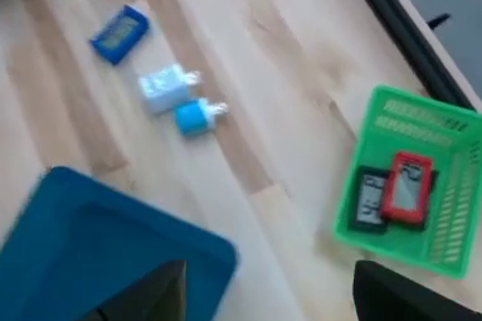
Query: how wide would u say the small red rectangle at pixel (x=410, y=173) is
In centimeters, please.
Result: about 3.9 cm
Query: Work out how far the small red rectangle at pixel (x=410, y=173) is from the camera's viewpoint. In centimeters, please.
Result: about 37.9 cm
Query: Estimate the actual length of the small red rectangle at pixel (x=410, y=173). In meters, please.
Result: about 0.065 m
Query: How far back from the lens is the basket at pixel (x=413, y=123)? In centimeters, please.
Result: about 40.0 cm
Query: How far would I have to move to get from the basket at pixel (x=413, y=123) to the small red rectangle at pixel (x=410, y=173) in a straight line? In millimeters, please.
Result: about 55 mm
